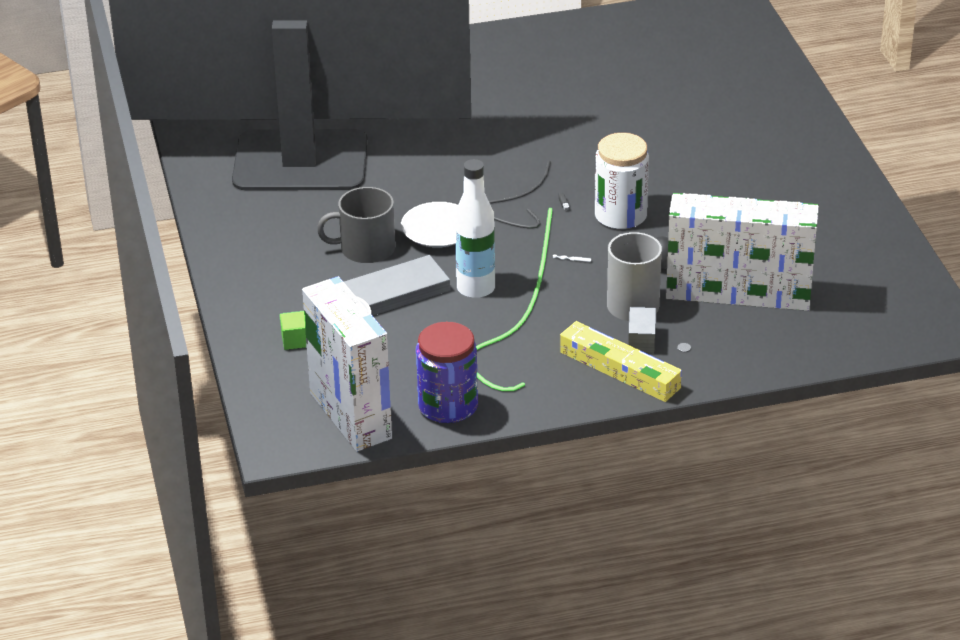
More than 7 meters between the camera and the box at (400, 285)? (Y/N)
N
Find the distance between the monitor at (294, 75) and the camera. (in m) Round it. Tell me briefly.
Maybe 4.0 meters.
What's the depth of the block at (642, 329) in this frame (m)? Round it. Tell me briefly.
Somewhere near 3.7 meters.
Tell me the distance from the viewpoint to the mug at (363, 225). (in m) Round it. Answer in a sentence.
The depth is 3.8 meters.
